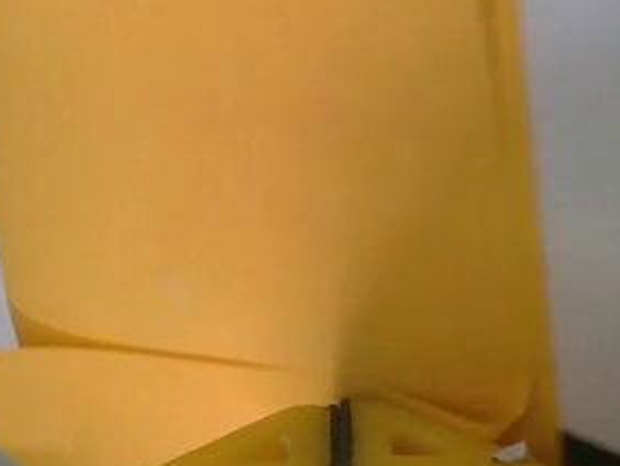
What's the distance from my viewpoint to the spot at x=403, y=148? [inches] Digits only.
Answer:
3.1
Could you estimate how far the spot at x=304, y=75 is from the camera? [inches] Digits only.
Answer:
3.3
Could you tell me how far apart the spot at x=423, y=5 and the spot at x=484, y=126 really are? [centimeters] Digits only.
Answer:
1.2
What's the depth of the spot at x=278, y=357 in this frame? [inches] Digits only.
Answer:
4.0
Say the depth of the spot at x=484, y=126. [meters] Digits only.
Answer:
0.073
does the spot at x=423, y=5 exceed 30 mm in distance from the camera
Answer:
Yes.
